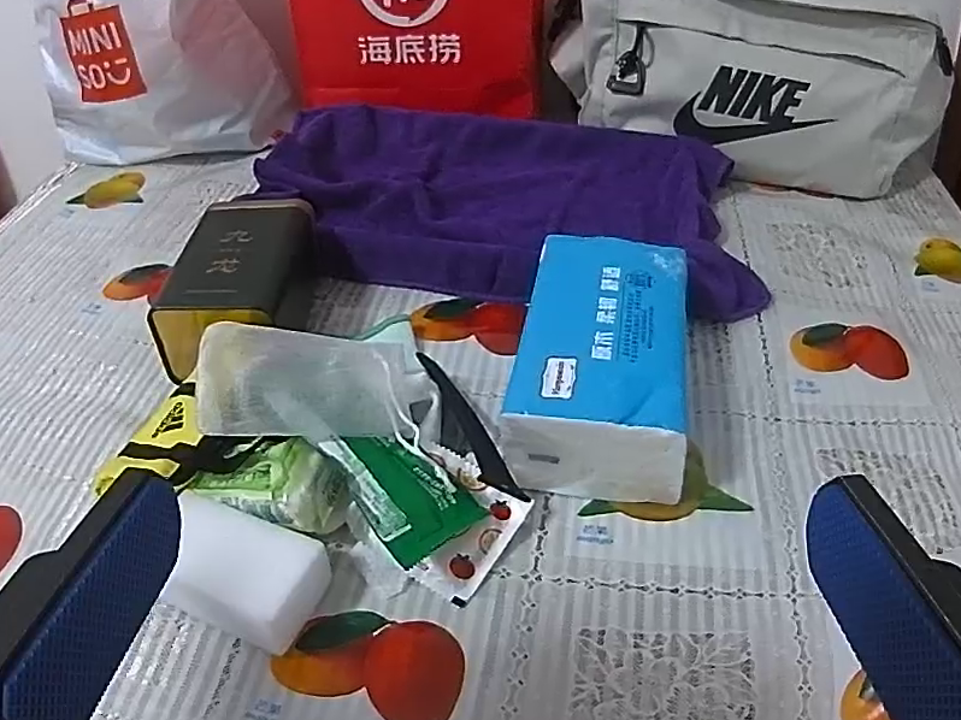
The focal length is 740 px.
Which would take fewer copies to span the length of a table: the tissue pack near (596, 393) or the white Nike bag near (817, 88)?
Answer:
The white Nike bag.
If one were laid flat on top of the other, which could end up completely hidden from above, the tissue pack or the white Nike bag near (817, 88)?
Answer:
The tissue pack.
Which direction, right or left, would a camera pan that heads toward the white Nike bag near (817, 88)?
Answer:
Right.
